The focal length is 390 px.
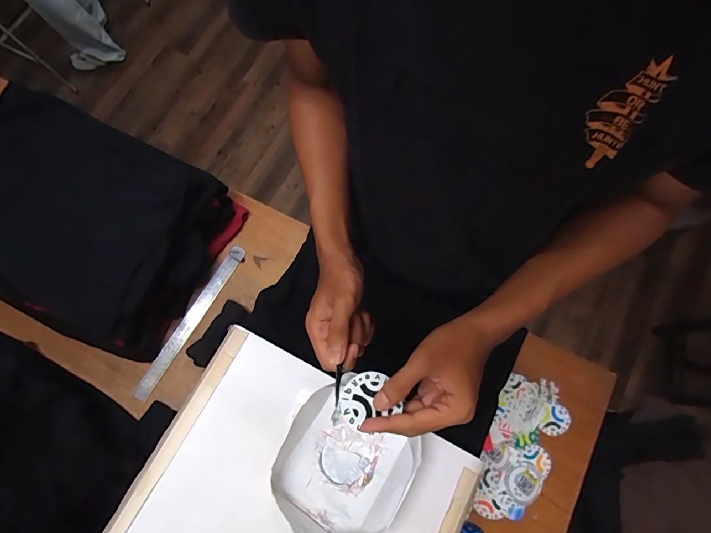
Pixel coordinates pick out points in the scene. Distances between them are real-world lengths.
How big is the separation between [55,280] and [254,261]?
1.092 ft

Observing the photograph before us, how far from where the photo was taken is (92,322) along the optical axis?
2.143 ft

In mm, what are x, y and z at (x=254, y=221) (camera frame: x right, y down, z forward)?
(-208, -93, 797)

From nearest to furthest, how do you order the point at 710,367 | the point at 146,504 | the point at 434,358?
the point at 434,358, the point at 146,504, the point at 710,367

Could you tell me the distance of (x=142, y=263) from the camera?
0.635 metres

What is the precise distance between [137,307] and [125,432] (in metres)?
0.221

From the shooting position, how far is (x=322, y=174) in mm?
463

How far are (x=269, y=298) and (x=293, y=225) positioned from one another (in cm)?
16.7

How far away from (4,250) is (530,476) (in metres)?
0.969

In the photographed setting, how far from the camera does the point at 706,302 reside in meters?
1.445

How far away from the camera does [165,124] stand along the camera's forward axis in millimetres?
1855

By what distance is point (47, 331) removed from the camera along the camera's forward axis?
0.751 metres

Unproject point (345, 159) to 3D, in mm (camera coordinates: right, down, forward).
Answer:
(-12, -130, 469)

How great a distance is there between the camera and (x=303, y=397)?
1.746 ft

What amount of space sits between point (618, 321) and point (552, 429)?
1.114 m

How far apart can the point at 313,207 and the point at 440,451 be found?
363mm

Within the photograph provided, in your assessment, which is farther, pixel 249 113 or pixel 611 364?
pixel 249 113

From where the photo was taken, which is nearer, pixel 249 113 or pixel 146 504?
pixel 146 504

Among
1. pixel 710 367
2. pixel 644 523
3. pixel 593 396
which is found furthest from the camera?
pixel 710 367

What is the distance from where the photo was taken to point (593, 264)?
14.93 inches

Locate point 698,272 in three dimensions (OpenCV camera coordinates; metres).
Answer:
(1.339, 0.023, 1.510)

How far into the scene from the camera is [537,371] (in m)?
0.695

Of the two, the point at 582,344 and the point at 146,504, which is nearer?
the point at 146,504
